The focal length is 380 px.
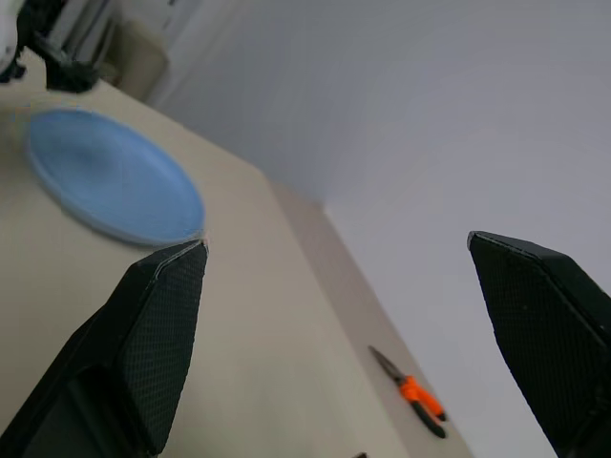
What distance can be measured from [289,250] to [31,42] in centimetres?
42.5

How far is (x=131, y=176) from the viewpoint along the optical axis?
0.432 meters

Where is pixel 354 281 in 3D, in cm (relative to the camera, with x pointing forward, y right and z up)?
(72.4, 10.3, -10.0)

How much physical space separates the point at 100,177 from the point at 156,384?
1.230ft

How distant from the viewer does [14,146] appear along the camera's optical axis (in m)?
0.334

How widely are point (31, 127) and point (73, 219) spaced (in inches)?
4.38

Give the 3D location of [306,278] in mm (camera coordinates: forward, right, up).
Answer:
(584, 10, -77)

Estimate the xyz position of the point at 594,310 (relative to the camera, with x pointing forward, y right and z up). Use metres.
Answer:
(0.062, 0.049, -0.014)

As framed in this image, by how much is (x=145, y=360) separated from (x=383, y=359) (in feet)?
1.786

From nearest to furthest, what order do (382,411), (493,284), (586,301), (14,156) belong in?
(586,301), (493,284), (14,156), (382,411)

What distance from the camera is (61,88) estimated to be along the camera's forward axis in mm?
289

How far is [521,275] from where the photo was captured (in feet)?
0.252

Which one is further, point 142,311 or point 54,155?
point 54,155

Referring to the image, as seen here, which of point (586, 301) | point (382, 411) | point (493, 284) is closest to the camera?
point (586, 301)

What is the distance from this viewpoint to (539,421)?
2.84 inches

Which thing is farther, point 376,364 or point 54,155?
point 376,364

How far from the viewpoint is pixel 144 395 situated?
64 millimetres

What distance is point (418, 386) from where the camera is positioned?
1.816 feet

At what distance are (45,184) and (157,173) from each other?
6.17 inches

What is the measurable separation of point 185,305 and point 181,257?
11mm

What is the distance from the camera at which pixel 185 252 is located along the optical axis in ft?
0.282

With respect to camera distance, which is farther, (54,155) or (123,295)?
(54,155)

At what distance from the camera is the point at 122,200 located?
38.6cm
